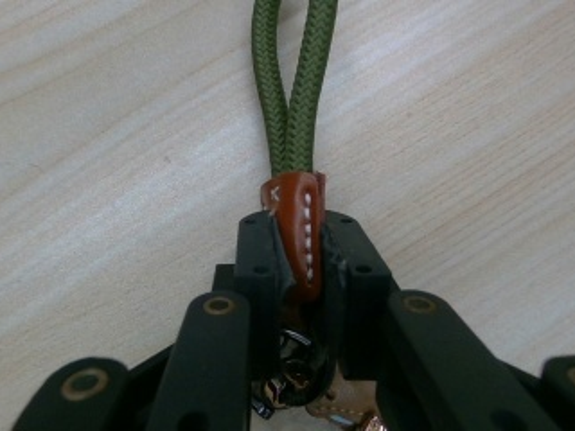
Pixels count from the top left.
In camera coordinates, the spot at x=478, y=309 has a depth of 0.119 m.
The segment joining the spot at x=324, y=54 and the spot at x=433, y=20 has a length of 0.058 m.
Straight-line distance, the spot at x=478, y=309 to the spot at x=324, y=164: 0.063 m.
From the lens, the spot at x=65, y=248 is about 0.111 m away.
Of the spot at x=324, y=54 and the spot at x=433, y=20, the one nearer the lens is the spot at x=324, y=54.
